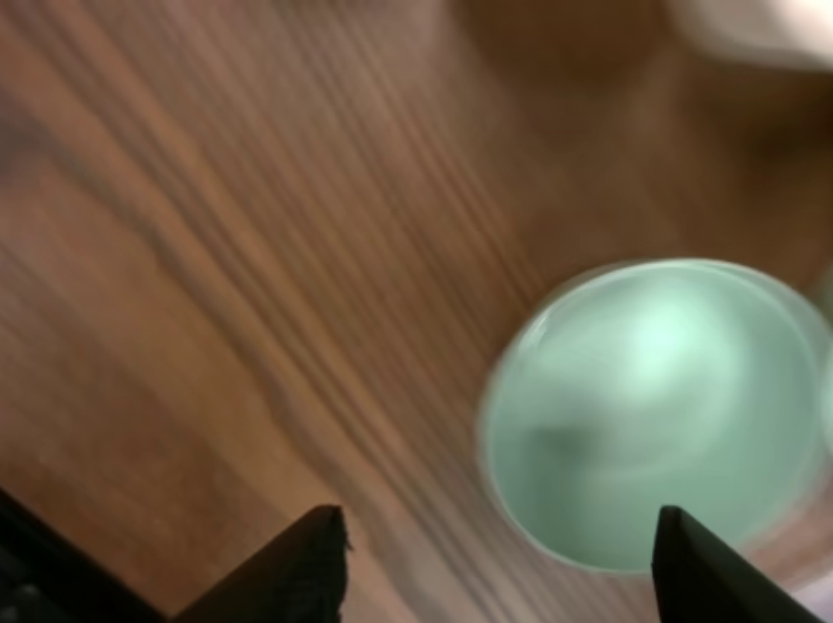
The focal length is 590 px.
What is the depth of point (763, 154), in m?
0.217
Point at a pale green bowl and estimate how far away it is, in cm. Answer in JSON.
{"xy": [653, 405], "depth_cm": 24.8}
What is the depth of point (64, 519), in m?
0.254
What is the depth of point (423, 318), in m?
0.231
